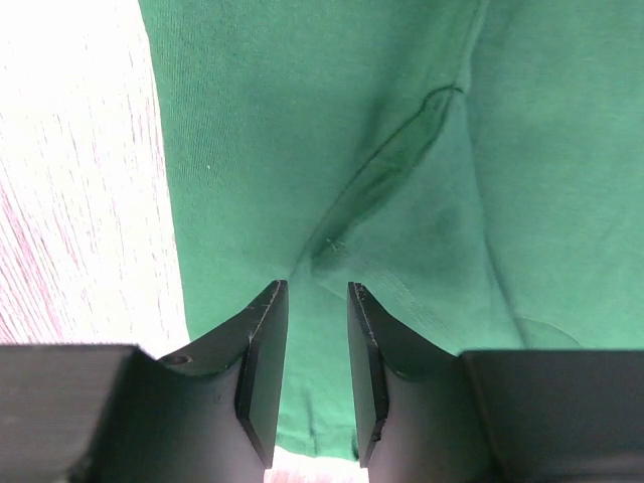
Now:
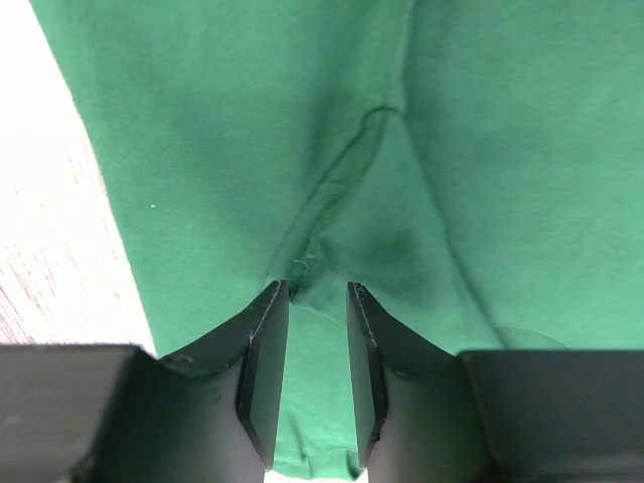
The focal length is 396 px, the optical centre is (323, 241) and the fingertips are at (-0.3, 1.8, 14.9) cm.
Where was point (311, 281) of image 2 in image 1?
[343, 260]
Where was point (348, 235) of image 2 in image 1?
[392, 212]
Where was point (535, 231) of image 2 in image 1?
[565, 225]
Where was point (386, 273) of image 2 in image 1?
[422, 254]
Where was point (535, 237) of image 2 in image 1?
[564, 231]
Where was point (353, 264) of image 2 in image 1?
[389, 244]
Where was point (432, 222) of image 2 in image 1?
[473, 207]
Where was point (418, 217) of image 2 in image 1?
[462, 200]
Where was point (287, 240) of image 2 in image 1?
[329, 216]
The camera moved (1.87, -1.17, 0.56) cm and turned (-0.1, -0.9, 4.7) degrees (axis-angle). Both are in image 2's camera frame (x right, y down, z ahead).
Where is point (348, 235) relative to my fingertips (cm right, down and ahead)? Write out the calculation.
In image 1: (392, 212)
Lens distortion: small
With the camera's turn undone = (392, 212) rotated by (0.1, 0.9, -4.7) degrees = (396, 205)
Shift in x = 396 − 348 = 48 px
Pixels from centre = 396 − 323 = 73 px
Depth = (focal length × move right − pixels from centre × move ahead) / shift = (396 × 1.87 − 73 × 0.56) / 48 = (740.52 − 40.88) / 48 = 699.64 / 48 = 14.6 cm
Right of the camera = (x − centre x) × depth / focal length = (348 − 323) × 14.6 / 396 = 0.9 cm
Down from the camera = (y − centre y) × depth / focal length = (235 − 241) × 14.6 / 396 = -0.2 cm
From the fingertips = (right, down, depth) − fingertips = (0.9, -0.2, 14.6) − (-0.3, 1.8, 14.9) = (1.2, -2.0, -0.3) cm
Between the fingers? maybe
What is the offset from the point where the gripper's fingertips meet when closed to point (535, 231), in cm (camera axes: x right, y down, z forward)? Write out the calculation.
In image 1: (565, 225)
Lens distortion: small
With the camera's turn undone = (565, 225) rotated by (0.1, 0.9, -4.7) degrees = (571, 204)
Shift in x = 571 − 535 = 36 px
Pixels from centre = 571 − 323 = 248 px
Depth = (focal length × move right − pixels from centre × move ahead) / shift = (396 × 1.87 − 248 × 0.56) / 36 = (740.52 − 138.88) / 36 = 601.64 / 36 = 16.7 cm
Right of the camera ≈ 9.1 cm
Down from the camera ≈ -0.4 cm
From the fingertips = (right, down, depth) − fingertips = (9.1, -0.4, 16.7) − (-0.3, 1.8, 14.9) = (9.4, -2.2, 1.8) cm
Between the fingers? no
